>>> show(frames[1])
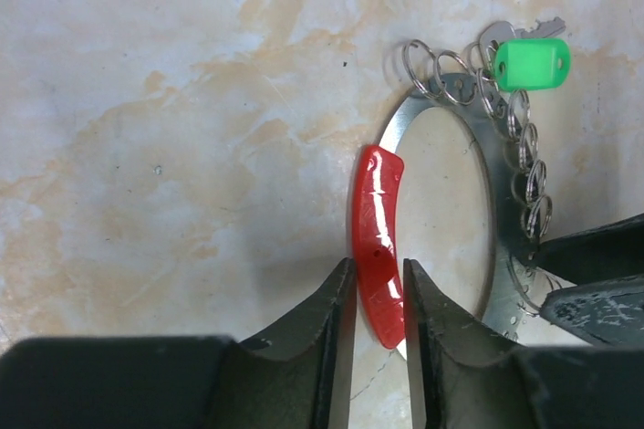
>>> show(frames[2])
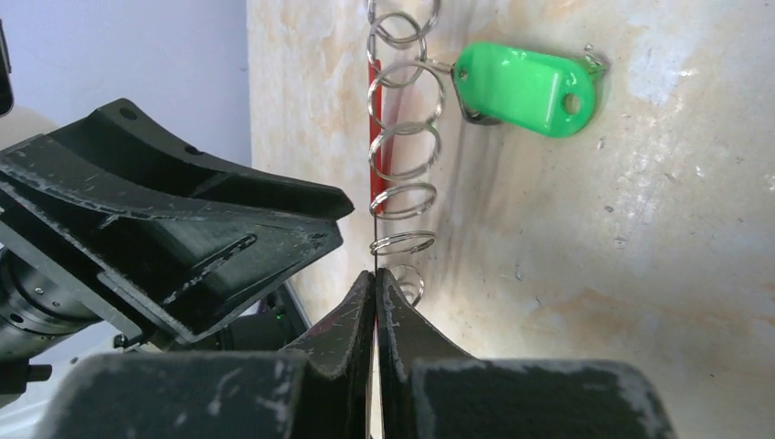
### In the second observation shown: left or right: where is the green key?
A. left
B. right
B

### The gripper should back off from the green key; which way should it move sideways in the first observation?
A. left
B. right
A

